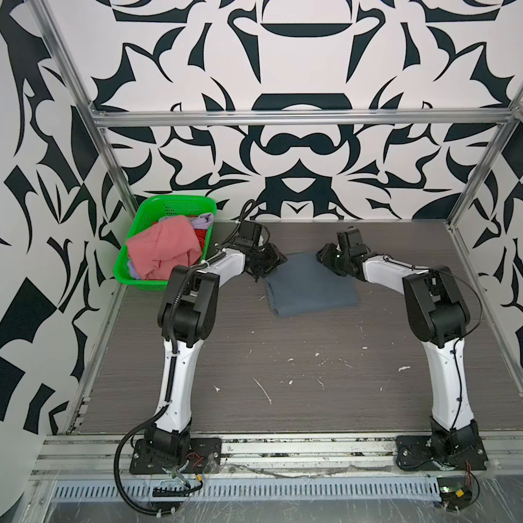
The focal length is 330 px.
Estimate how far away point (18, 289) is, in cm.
71.0
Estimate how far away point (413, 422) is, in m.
0.80
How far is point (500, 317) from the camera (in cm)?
102.3
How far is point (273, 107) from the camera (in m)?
0.97
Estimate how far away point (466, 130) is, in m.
1.01
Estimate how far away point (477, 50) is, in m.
0.83
